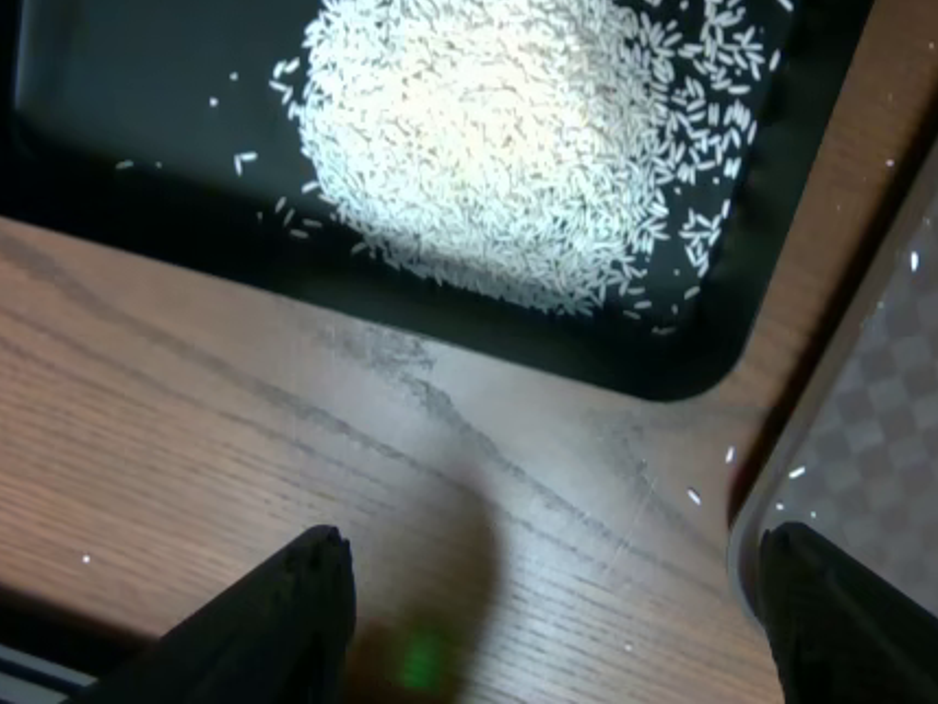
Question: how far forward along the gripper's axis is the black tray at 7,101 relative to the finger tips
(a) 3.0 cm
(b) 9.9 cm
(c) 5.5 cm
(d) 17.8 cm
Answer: d

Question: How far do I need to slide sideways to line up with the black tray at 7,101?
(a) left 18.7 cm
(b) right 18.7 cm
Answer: a

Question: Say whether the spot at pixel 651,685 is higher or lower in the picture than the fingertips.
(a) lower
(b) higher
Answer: a

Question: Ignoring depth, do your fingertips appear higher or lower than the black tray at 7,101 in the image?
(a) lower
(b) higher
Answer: a

